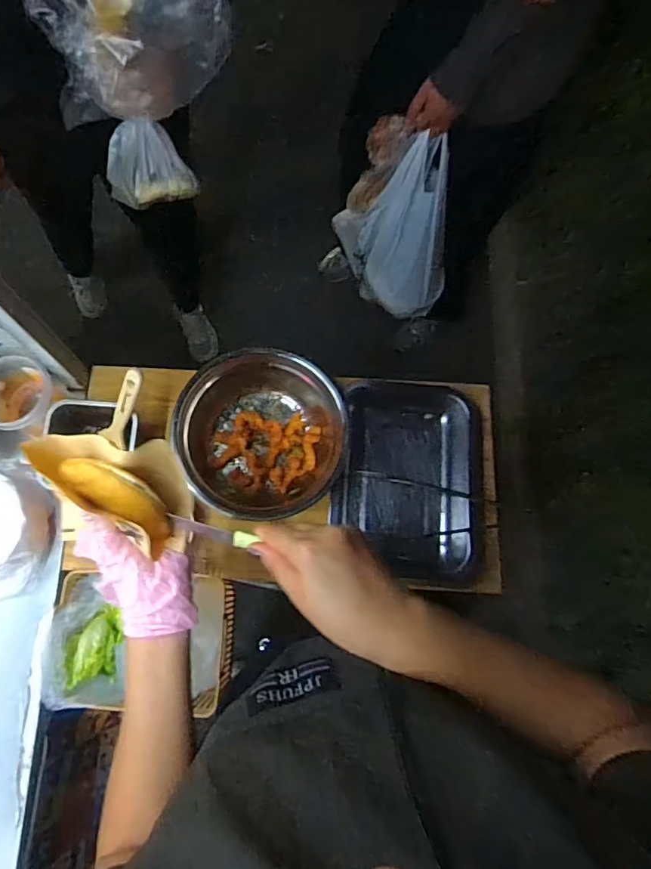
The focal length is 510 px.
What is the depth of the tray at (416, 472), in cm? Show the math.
Opposite edges: (409, 382), (409, 582)
Physical span ≈ 27.3 cm
Span in the image = 582 − 382 = 200 px
Depth = focal length × physical span ÷ span in the image = 510 × 27.3 ÷ 200 = 69.6 cm
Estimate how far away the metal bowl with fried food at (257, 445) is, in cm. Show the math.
Opposite edges: (168, 434), (348, 434)
Physical span ≈ 24.7 cm
Span in the image = 348 − 168 = 180 px
Depth = focal length × physical span ÷ span in the image = 510 × 24.7 ÷ 180 = 70.0 cm
